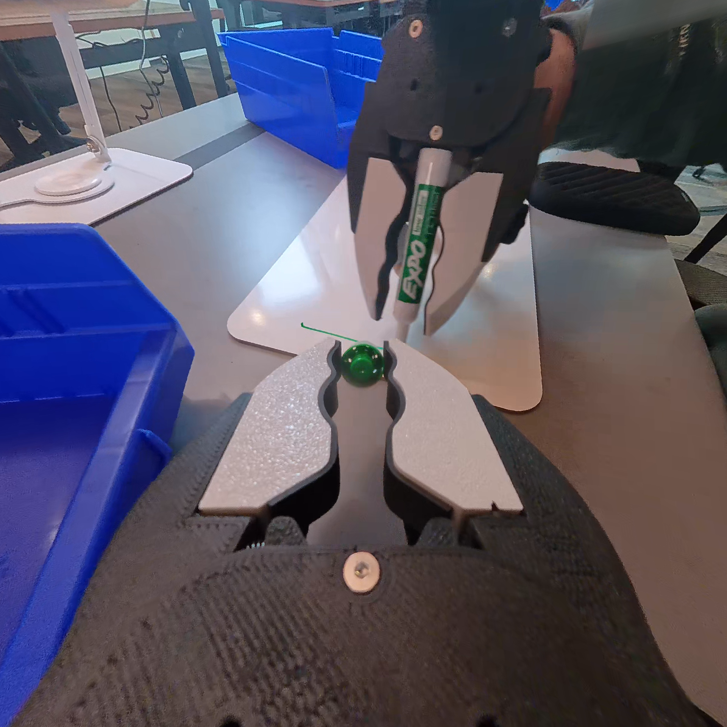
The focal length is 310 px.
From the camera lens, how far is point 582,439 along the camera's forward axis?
7.25 inches

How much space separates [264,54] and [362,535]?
0.562m

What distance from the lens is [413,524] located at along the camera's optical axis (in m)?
0.075

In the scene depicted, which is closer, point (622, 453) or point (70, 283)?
point (70, 283)

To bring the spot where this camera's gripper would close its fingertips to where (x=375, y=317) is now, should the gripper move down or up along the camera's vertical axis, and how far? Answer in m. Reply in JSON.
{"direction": "up", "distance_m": 0.023}

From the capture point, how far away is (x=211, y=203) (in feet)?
1.142

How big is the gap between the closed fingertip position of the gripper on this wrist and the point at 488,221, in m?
0.091

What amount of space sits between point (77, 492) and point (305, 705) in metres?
0.120

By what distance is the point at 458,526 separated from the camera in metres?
0.063

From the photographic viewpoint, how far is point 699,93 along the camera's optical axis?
189mm

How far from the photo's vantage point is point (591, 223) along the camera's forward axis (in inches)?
13.63

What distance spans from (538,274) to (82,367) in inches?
13.82

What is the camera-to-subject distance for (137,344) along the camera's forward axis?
16.5 cm

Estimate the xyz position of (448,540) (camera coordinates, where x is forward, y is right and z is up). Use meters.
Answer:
(0.058, 0.016, -0.033)

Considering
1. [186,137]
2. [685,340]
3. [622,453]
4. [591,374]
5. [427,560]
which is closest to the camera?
[427,560]

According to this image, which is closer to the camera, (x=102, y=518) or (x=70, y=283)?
(x=102, y=518)

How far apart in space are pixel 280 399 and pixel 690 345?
312 millimetres

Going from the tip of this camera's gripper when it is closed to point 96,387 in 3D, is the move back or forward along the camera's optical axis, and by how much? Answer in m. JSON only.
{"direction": "forward", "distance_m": 0.040}

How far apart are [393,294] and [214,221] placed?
0.216 meters

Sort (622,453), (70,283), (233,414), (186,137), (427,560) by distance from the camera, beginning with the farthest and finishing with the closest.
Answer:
(186,137), (622,453), (70,283), (233,414), (427,560)

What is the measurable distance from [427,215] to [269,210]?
242mm

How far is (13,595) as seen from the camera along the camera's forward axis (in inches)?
5.10

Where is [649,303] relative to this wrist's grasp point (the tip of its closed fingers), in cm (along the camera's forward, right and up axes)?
(11.9, 24.7, 4.3)

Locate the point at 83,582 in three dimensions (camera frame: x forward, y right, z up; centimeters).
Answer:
(9.5, -8.7, -6.8)

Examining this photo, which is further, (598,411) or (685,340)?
(685,340)

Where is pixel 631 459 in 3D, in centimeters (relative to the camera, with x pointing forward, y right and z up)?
(17.8, 15.6, -5.6)

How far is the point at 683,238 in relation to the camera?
5.472 feet
